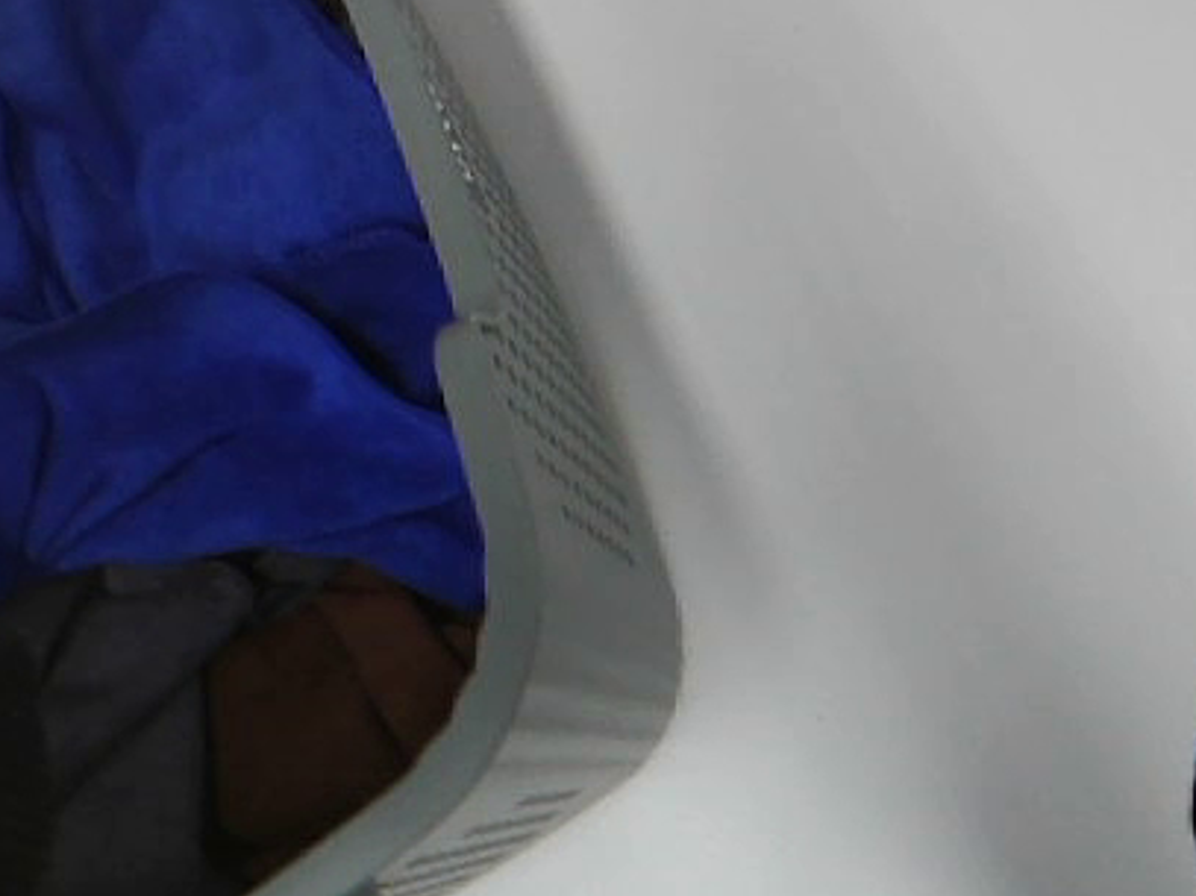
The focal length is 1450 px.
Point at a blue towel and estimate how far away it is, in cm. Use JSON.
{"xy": [89, 212], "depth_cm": 44.5}
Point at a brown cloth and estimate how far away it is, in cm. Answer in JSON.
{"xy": [330, 697], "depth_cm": 39.9}
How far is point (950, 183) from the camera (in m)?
0.450
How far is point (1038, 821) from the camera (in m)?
0.390
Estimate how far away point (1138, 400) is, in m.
0.416
